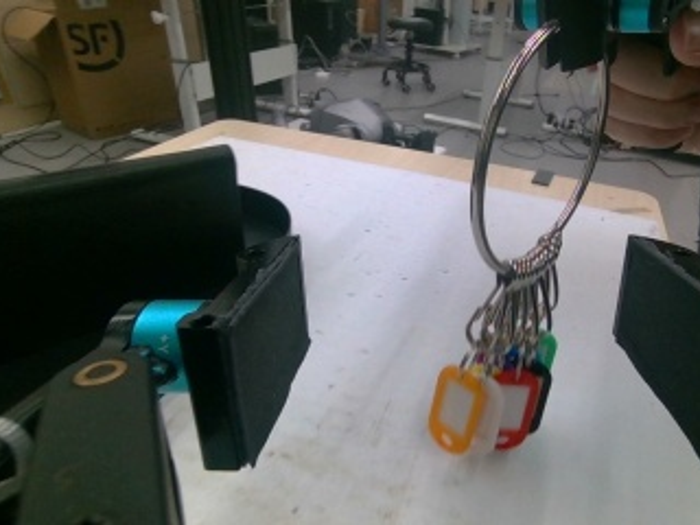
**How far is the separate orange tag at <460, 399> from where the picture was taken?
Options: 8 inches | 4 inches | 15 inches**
8 inches

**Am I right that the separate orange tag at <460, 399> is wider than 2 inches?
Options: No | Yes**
No

